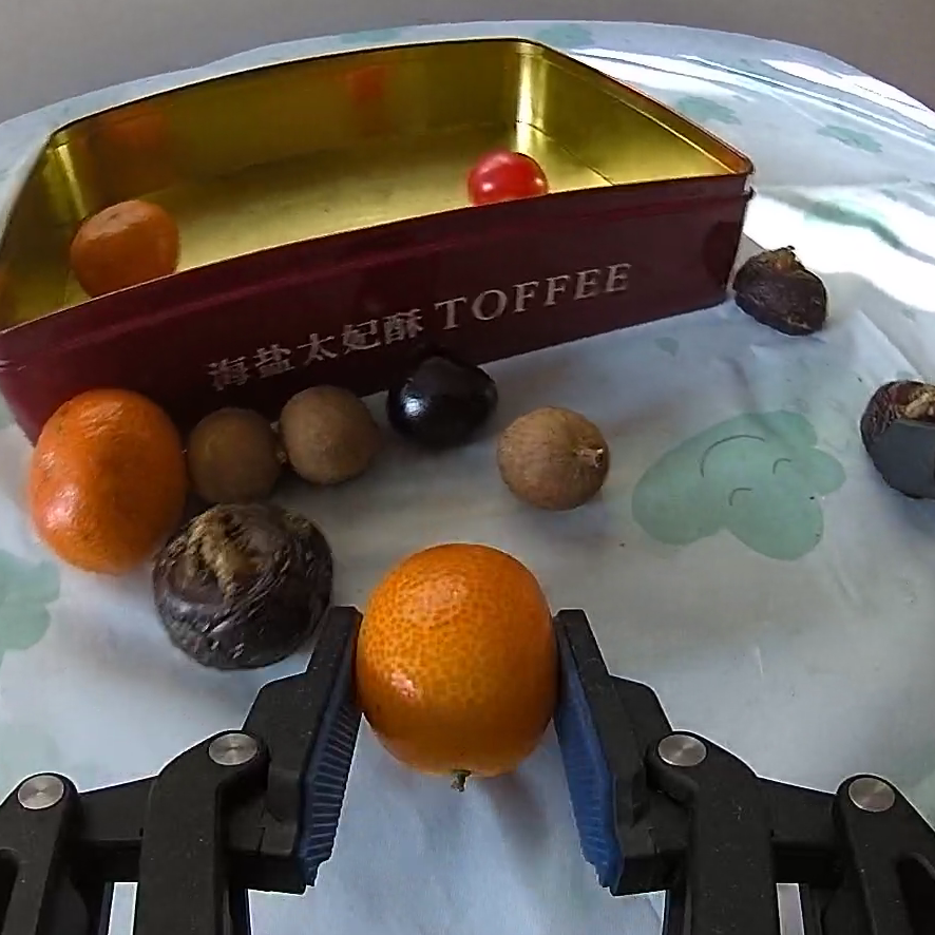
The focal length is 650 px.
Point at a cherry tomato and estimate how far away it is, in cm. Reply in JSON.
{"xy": [500, 178], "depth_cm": 21.9}
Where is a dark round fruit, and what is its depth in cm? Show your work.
Location: (441, 402)
Edge pixels: (409, 438), (473, 364)
Apparent size = √((473 − 409)² + (438 − 364)²) = 98 px
Real size ≈ 2.4 cm
Depth = focal length × real size / apparent size = 650 × 2.4 / 98 = 15.9 cm
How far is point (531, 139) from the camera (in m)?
0.30
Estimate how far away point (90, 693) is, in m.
0.12
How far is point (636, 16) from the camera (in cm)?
60.2
